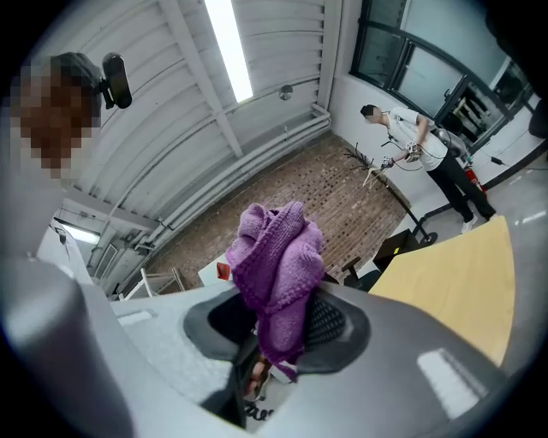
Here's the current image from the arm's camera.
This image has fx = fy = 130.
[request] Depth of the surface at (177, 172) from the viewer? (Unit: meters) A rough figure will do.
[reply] Around 1.5 metres.
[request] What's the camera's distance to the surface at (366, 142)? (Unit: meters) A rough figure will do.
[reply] 1.8 metres, roughly.
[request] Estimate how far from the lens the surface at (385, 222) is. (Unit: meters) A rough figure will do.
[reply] Depth: 1.7 metres.
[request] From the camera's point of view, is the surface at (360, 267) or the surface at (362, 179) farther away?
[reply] The surface at (362, 179) is the more distant one.
